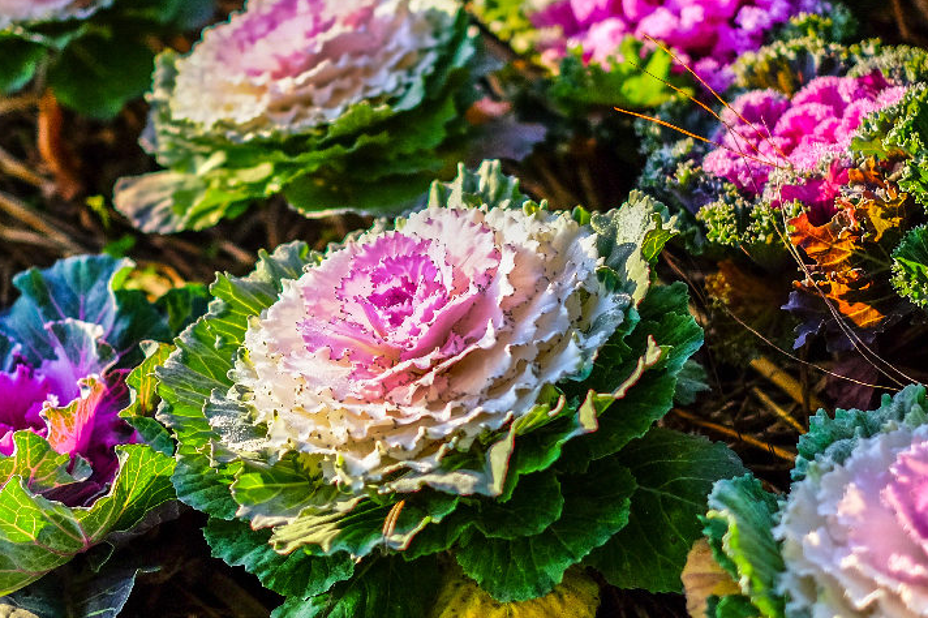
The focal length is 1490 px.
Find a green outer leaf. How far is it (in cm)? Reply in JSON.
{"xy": [56, 526], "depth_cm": 77.9}
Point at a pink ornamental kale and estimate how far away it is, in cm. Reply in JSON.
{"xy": [425, 337], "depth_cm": 70.7}
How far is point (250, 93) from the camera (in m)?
0.975
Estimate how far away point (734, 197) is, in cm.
86.1
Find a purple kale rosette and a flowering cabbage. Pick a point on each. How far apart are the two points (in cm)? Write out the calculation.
Purple kale rosette: at (11, 429), depth ≈ 85.4 cm
Flowering cabbage: at (442, 410), depth ≈ 70.2 cm
Difference across the image ≈ 24.6 cm
Depth difference = 85.4 - 70.2 = 15.2 cm
Straight-line distance = √(difference across the image² + depth difference²) = √(24.6² + 15.2²) = 28.9 cm
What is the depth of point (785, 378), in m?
0.893
